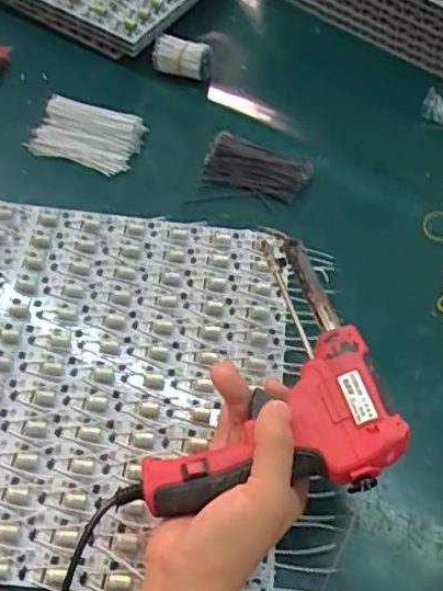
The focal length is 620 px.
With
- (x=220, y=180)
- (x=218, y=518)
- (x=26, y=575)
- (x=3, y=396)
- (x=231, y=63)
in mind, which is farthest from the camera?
(x=231, y=63)

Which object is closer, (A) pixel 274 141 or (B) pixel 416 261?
(B) pixel 416 261

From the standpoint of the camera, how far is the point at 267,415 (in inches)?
13.32

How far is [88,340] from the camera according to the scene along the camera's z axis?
0.45 meters

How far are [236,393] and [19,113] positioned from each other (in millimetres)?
372

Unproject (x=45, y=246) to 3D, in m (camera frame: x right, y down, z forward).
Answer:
(-0.138, -0.038, 0.504)

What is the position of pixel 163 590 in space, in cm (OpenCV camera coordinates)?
(-3.0, 15.2, 31.2)

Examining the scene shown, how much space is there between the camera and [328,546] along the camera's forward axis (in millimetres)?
373

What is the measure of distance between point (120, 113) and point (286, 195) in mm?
169

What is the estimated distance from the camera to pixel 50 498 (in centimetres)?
38.5

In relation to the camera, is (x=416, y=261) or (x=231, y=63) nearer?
(x=416, y=261)

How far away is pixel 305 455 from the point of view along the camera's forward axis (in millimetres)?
339

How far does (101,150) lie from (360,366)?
329 millimetres

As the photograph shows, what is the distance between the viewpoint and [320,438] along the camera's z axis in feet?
1.12

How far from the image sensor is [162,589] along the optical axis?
0.31 metres

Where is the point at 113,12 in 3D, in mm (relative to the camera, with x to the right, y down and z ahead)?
(-105, -277, 647)

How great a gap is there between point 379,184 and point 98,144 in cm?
25.3

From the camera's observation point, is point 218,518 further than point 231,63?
No

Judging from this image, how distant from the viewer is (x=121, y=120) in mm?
580

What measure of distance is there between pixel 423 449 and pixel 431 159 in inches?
13.74

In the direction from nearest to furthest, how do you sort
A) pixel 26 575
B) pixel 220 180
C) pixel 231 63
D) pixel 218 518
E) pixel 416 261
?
pixel 218 518, pixel 26 575, pixel 416 261, pixel 220 180, pixel 231 63

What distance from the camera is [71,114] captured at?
586 millimetres

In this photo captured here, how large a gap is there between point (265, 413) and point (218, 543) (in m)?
0.07
